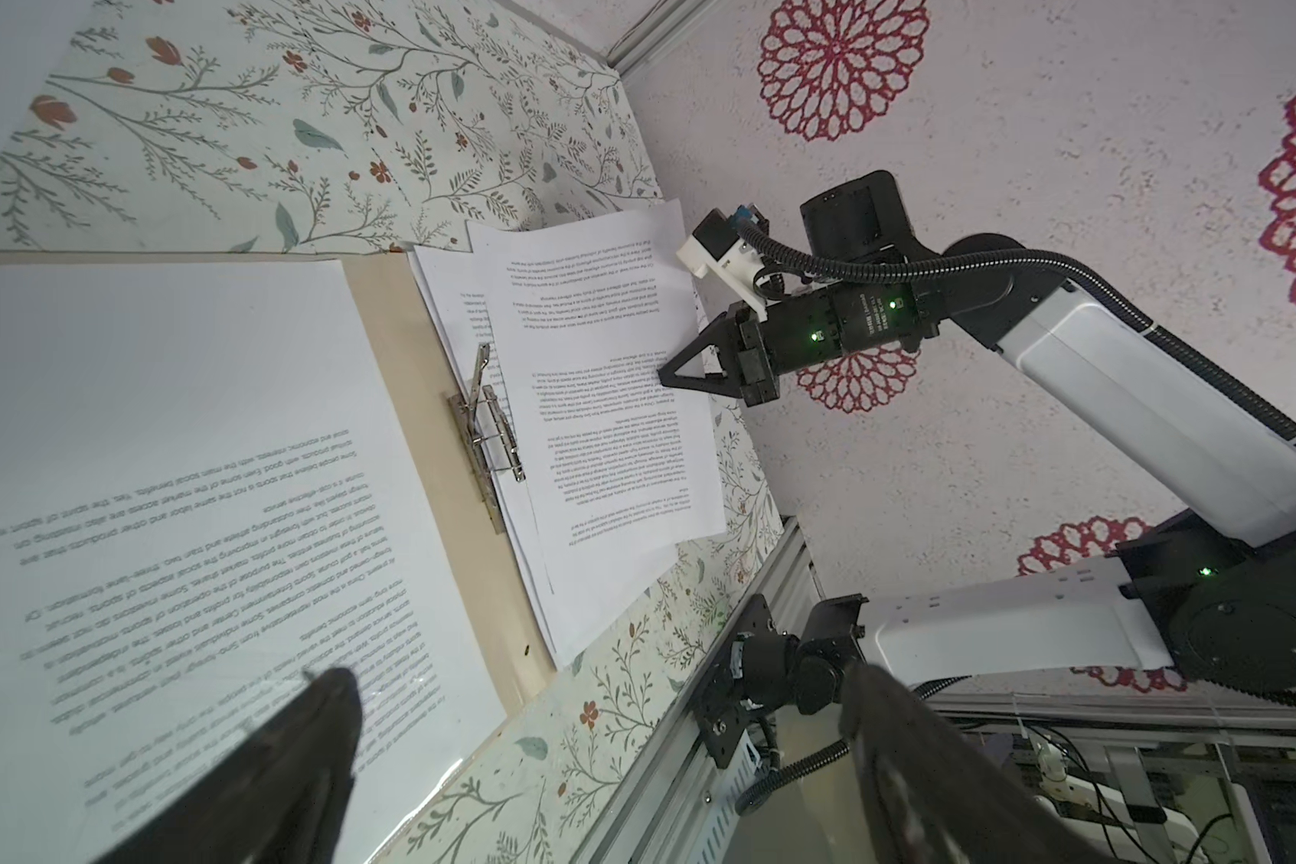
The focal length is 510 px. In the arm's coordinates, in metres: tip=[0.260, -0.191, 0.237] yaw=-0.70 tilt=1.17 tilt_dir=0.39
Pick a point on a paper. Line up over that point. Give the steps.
Paper: at (181, 536)
Going straight down, the gripper lands at: (221, 698)
Error right in the image: about -0.034 m
Error up in the image: about 0.063 m
Image right, in the arm's axes = (cos(yaw), sin(yaw)) = (cos(-0.70), sin(-0.70)) = (0.765, -0.644)
Image up, in the arm's axes = (-sin(yaw), cos(yaw)) = (0.644, 0.765)
Move = error right * image right + error up * image up = -0.034 * (0.765, -0.644) + 0.063 * (0.644, 0.765) = (0.015, 0.070) m
New position = tip + move = (0.260, -0.191) + (0.015, 0.070) = (0.275, -0.121) m
Length of the move = sqrt(0.015^2 + 0.070^2) = 0.072 m
Lined up before the move (within 0.02 m)? 0.072 >= 0.02, so no
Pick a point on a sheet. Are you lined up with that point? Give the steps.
Sheet: at (589, 298)
Going straight down, the gripper lands at: (221, 698)
Error right in the image: about 0.191 m
Error up in the image: about 0.306 m
Image right, in the arm's axes = (cos(yaw), sin(yaw)) = (cos(-0.70), sin(-0.70)) = (0.765, -0.644)
Image up, in the arm's axes = (-sin(yaw), cos(yaw)) = (0.644, 0.765)
Move = error right * image right + error up * image up = 0.191 * (0.765, -0.644) + 0.306 * (0.644, 0.765) = (0.343, 0.111) m
New position = tip + move = (0.260, -0.191) + (0.343, 0.111) = (0.603, -0.080) m
Length of the move = sqrt(0.343^2 + 0.111^2) = 0.361 m
Lined up (within 0.02 m)? 0.361 >= 0.02, so no
